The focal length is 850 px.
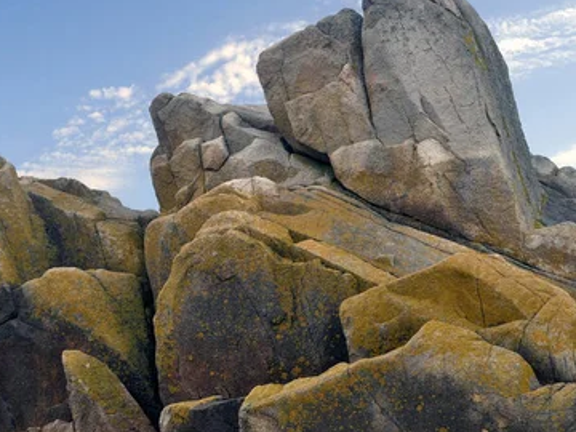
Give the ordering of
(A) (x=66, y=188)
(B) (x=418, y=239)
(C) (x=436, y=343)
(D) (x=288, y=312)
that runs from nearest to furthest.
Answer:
(C) (x=436, y=343) → (D) (x=288, y=312) → (B) (x=418, y=239) → (A) (x=66, y=188)

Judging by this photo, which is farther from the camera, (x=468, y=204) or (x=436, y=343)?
(x=468, y=204)

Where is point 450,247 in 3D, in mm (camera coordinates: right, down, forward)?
(5290, 1030, 28420)

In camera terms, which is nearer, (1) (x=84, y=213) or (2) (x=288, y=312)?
(2) (x=288, y=312)

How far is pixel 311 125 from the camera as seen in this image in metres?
33.1

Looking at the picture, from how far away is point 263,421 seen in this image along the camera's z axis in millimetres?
20132

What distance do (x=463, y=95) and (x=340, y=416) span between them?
53.6ft

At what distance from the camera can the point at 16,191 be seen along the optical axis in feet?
107

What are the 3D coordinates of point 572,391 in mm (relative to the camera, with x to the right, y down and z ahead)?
(6073, 3769, 18777)

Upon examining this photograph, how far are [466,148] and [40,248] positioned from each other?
16212 millimetres

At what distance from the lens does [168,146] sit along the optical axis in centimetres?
3800

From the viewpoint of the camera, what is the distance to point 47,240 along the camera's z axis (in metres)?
32.6

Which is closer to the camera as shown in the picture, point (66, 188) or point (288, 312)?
point (288, 312)

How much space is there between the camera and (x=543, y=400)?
61.1ft

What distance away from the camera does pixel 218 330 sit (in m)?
24.0

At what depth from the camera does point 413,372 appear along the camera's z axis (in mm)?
19231

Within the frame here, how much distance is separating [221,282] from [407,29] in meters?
14.3

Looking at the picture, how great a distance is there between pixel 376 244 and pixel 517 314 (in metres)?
7.21

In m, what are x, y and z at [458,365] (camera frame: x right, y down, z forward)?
(3.73, 3.29, 19.01)

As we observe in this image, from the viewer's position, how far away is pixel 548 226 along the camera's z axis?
32.9 m

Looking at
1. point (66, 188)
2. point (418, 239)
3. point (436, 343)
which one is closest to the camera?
point (436, 343)

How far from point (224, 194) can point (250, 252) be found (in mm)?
4909

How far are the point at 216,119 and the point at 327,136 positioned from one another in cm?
631
